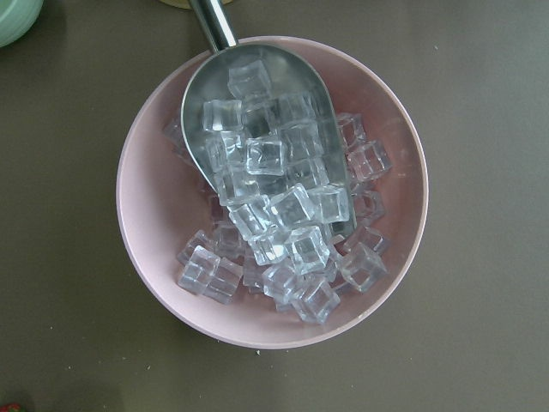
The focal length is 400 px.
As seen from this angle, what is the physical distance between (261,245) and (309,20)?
0.707ft

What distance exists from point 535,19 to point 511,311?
25.0 cm

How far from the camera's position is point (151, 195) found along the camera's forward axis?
290 millimetres

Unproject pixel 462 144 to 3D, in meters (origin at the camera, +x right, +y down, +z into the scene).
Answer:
(0.160, -0.051, 0.339)

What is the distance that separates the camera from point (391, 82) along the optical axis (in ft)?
1.14

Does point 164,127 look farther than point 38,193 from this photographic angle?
No

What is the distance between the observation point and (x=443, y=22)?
345mm

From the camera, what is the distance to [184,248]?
304 millimetres

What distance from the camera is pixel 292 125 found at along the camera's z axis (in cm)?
26.2

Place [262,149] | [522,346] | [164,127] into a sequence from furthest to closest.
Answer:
[522,346] → [164,127] → [262,149]

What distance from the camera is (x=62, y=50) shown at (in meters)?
0.37

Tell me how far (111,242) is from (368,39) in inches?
11.51

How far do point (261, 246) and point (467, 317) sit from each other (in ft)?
0.64

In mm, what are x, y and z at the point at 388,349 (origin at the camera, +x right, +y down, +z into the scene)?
(95, 123, 336)

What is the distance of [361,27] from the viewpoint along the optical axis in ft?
1.15

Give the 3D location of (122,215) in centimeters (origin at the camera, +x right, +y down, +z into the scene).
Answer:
(-10.0, 0.7, 25.9)

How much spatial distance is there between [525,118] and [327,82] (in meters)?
0.18

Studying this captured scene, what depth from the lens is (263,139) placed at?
0.26 metres

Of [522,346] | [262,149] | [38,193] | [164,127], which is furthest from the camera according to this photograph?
[38,193]

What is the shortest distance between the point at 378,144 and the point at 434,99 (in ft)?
0.31

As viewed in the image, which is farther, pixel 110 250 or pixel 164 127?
pixel 110 250

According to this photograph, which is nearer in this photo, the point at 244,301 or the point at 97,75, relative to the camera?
the point at 244,301

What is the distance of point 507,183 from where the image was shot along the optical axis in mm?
334
